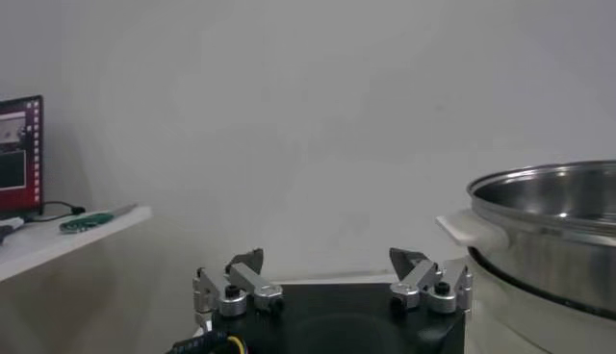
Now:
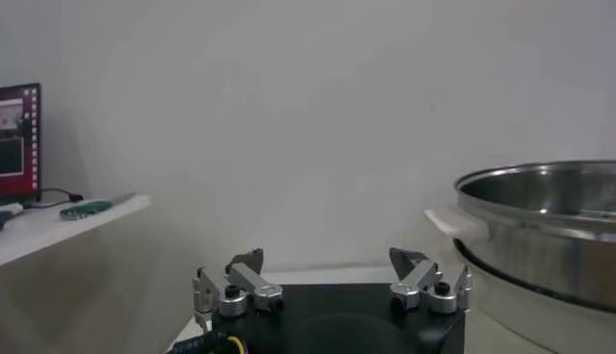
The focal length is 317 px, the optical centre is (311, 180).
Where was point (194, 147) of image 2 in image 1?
[197, 156]
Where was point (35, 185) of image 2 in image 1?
[37, 198]
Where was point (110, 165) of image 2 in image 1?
[112, 177]
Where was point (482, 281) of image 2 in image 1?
[502, 291]
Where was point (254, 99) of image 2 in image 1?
[257, 106]
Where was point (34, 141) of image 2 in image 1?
[36, 154]
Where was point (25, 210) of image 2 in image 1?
[26, 224]
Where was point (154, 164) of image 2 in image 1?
[156, 175]
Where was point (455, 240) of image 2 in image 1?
[470, 248]
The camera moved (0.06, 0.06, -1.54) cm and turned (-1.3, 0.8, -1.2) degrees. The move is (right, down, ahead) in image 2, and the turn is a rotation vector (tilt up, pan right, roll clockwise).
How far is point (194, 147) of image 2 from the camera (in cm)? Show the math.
Same point in image 1: (197, 156)
Lens distortion: small
With the camera's turn undone = (197, 156) rotated by (1.3, -0.8, 1.2) degrees = (192, 146)
Disparity in x = 192 - 194 = -2 px, too small to triangulate
Estimated depth ≈ 69.3 cm
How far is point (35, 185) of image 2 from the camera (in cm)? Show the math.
Same point in image 1: (37, 198)
Lens distortion: small
With the camera's turn undone = (37, 198) rotated by (1.3, -0.8, 1.2) degrees = (29, 185)
Disparity in x = 29 - 35 = -6 px, too small to triangulate
Estimated depth ≈ 65.0 cm
